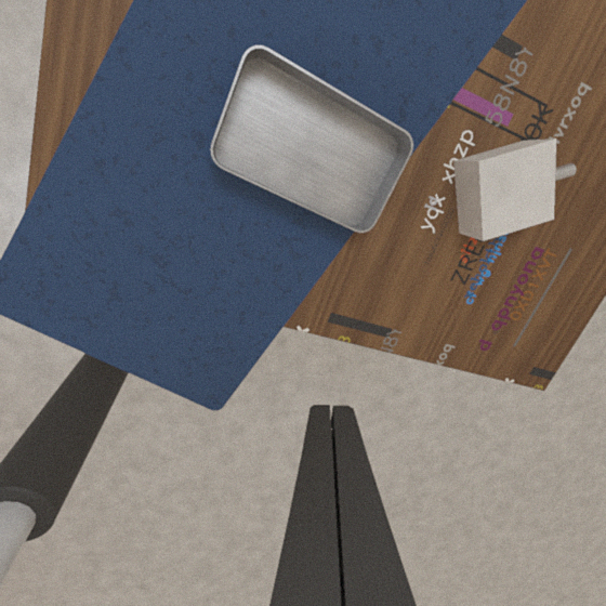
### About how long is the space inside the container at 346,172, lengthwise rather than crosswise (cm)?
16.0 centimeters

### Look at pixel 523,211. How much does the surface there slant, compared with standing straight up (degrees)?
90°

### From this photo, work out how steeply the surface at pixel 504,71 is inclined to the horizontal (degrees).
0°

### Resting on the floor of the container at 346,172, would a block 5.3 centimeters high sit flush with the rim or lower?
no

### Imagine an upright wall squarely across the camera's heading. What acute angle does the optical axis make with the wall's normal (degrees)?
66°

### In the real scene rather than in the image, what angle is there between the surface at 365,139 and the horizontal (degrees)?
0°

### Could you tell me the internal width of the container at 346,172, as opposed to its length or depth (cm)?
9.4 centimeters

